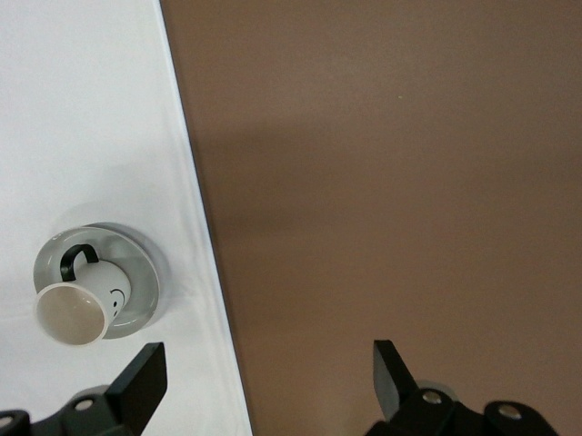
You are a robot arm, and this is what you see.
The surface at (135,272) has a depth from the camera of 0.522 meters.
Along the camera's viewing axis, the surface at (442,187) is 0.485 meters out.
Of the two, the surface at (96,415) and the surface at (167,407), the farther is the surface at (167,407).
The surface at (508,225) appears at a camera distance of 0.499 meters.
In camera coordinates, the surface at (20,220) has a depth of 0.504 meters.
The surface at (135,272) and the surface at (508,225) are 0.547 meters apart.
